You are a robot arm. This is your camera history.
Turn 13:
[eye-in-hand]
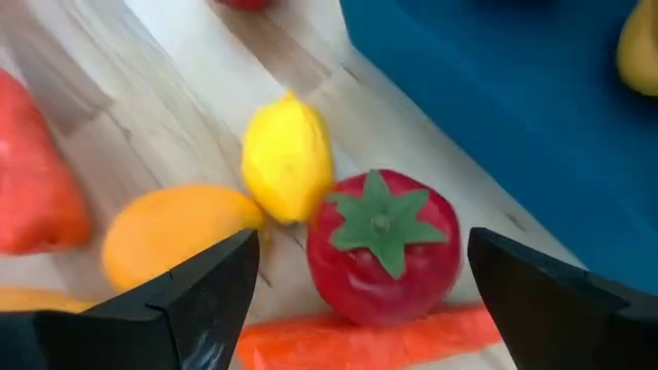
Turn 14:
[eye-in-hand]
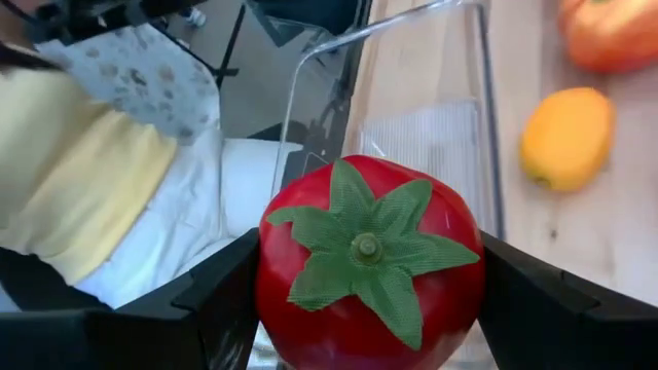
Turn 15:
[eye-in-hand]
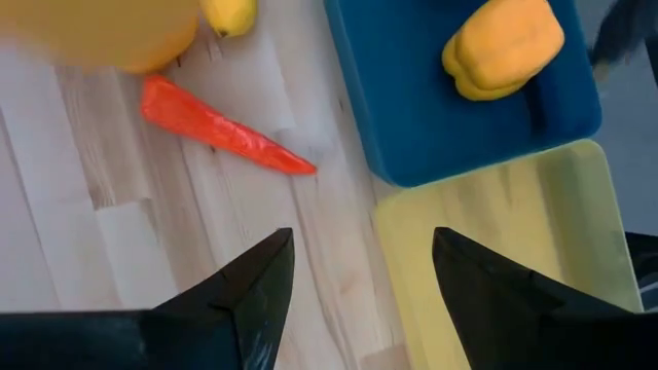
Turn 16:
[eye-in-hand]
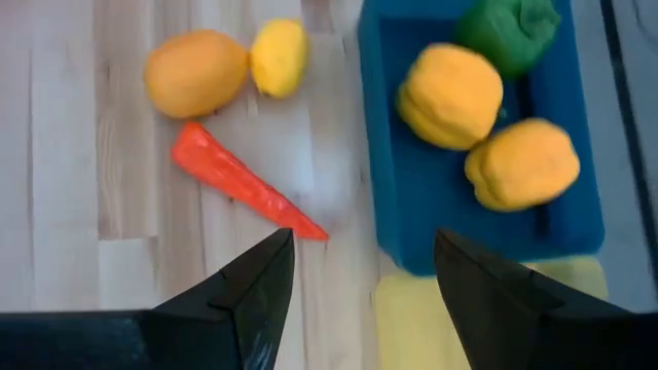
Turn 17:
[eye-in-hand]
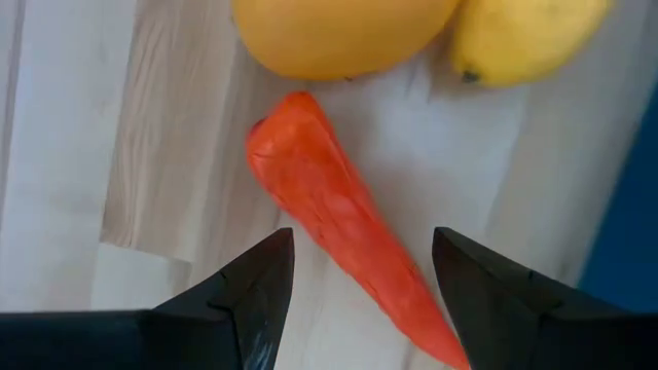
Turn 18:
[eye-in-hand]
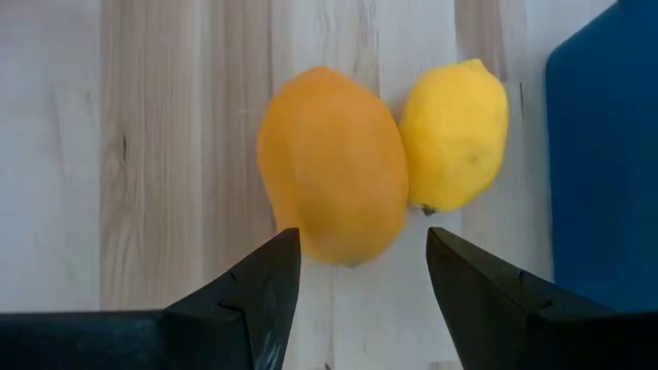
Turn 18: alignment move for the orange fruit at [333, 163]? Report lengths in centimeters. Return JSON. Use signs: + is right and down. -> {"right_cm": -1.1, "down_cm": -2.3}
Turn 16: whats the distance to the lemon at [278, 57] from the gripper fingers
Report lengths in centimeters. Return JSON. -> {"estimate_cm": 20.1}
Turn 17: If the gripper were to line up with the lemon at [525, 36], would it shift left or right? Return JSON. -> {"estimate": "right"}
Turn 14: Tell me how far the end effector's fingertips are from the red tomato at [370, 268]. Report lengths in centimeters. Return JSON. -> {"estimate_cm": 3.0}
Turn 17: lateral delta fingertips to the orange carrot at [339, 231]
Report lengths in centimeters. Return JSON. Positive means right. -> {"right_cm": -0.9}
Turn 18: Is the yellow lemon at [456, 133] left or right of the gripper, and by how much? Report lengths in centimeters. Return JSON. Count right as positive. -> {"right_cm": 3.7}
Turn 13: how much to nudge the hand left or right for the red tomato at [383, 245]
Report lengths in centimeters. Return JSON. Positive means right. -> {"right_cm": 0.7}
